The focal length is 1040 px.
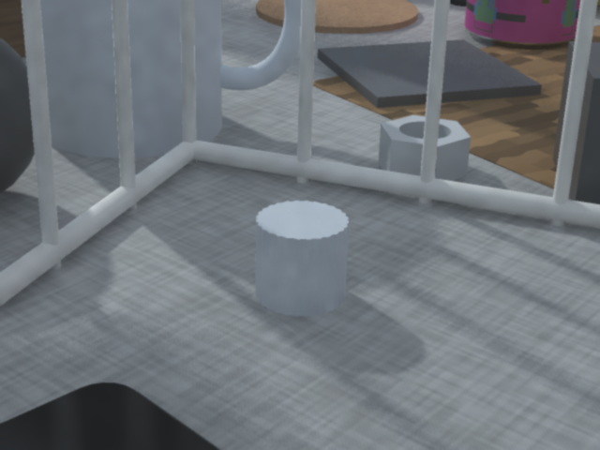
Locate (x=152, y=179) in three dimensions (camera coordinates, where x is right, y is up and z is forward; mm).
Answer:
(-55, 17, 386)

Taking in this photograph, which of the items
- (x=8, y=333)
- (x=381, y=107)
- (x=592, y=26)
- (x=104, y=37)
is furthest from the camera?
(x=381, y=107)

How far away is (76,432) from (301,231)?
0.094 m

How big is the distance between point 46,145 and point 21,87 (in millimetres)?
47

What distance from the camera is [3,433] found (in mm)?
242

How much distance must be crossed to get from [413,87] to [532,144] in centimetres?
7.7

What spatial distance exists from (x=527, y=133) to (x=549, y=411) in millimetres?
215

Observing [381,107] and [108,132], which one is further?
[381,107]

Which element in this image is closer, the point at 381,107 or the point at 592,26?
the point at 592,26

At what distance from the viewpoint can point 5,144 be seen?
0.349 meters

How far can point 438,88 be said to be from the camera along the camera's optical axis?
1.219ft

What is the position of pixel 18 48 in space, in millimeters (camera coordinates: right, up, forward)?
(-149, 93, 548)

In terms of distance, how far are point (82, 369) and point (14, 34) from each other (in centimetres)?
31.0

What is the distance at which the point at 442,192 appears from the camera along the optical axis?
38.5 centimetres

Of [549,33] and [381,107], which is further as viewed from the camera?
[549,33]

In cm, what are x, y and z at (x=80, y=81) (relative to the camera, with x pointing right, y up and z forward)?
(-8.7, 5.7, 41.3)

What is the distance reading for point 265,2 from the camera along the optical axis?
0.666m

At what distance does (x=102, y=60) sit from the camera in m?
0.407

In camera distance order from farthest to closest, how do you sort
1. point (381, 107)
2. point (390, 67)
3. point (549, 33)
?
point (549, 33) > point (390, 67) > point (381, 107)

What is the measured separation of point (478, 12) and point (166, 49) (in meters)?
0.246

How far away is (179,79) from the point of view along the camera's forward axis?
42.0cm

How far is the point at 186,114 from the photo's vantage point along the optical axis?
0.412 metres

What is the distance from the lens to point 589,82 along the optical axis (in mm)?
374
